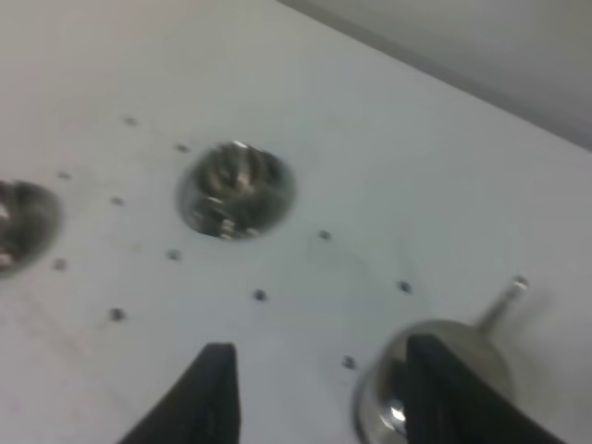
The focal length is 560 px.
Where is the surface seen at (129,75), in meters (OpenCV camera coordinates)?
(-0.162, -0.142, 0.547)

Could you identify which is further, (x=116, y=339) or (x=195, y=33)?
(x=195, y=33)

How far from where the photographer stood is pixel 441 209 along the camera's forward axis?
0.460m

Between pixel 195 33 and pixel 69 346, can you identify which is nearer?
pixel 69 346

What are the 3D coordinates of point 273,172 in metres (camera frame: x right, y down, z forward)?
(-0.021, -0.043, 0.483)

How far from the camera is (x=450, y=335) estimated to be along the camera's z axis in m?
0.307

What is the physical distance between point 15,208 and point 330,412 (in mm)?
306

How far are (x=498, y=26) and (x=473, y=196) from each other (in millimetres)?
160

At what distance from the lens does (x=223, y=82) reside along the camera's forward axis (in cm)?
53.7

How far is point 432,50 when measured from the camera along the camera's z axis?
571 millimetres

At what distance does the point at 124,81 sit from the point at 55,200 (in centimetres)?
13.8

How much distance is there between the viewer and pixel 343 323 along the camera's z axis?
418mm

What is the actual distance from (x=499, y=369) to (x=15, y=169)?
42.3 cm

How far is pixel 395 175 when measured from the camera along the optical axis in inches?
18.82

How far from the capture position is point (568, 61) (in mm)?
485

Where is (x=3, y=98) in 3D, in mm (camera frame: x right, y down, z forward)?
(-280, -118, 540)

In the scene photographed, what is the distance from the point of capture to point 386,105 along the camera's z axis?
515 mm

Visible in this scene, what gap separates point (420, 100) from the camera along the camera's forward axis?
1.694ft

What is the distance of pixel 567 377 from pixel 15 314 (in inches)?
15.94

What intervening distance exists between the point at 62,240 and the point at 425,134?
319 millimetres
